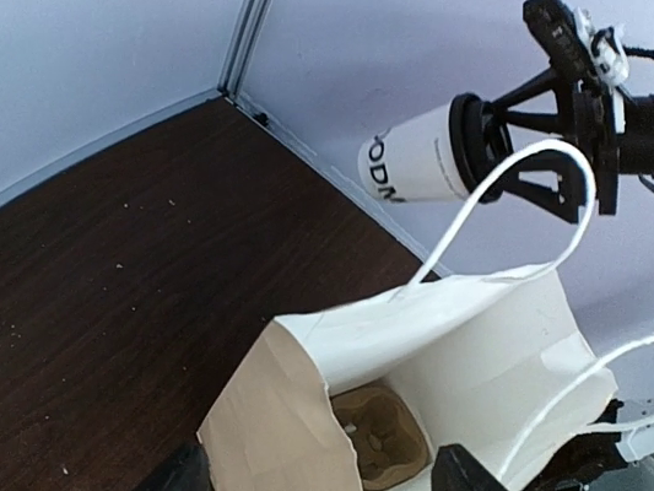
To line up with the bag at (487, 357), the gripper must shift right.
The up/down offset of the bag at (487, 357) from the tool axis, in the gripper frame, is 3.9in down.
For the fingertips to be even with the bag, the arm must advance 6.3in.
